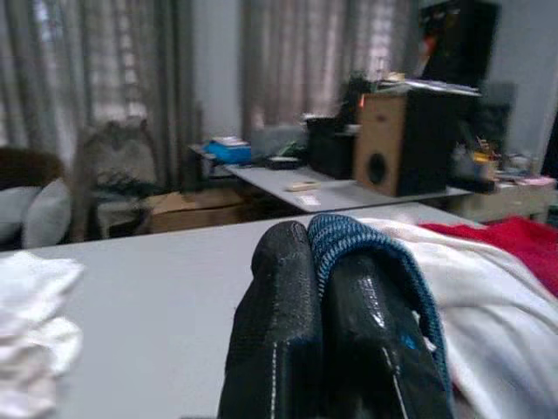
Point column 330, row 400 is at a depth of 0.061 meters.
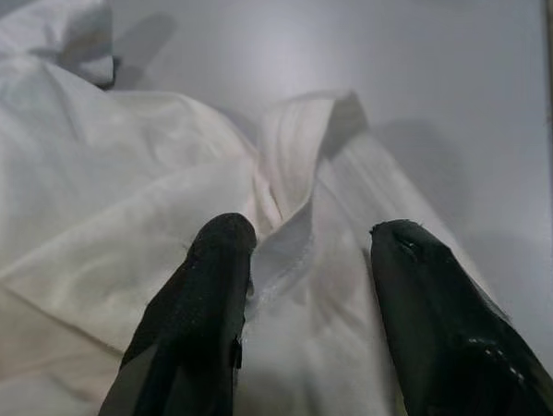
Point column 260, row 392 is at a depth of 0.084 meters.
